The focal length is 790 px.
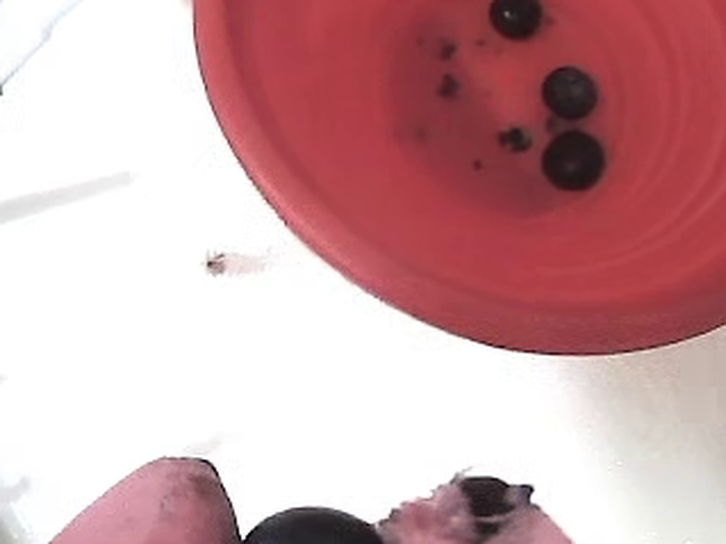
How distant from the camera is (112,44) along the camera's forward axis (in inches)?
6.88

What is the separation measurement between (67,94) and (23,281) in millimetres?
42

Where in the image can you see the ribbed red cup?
[347,142]

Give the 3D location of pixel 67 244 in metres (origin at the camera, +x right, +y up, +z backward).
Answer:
(-0.065, 0.006, -0.171)

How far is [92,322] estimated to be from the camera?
0.17 meters

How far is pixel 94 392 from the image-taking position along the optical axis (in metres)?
0.17

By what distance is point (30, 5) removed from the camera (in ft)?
0.58

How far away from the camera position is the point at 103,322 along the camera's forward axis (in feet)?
0.55

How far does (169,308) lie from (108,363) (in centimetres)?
1.8

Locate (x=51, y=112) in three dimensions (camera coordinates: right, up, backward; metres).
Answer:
(-0.069, 0.035, -0.174)

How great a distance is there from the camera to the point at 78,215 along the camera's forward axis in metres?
0.17

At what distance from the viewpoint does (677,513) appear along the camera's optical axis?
15.5 cm

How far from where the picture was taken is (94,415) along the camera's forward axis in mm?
163
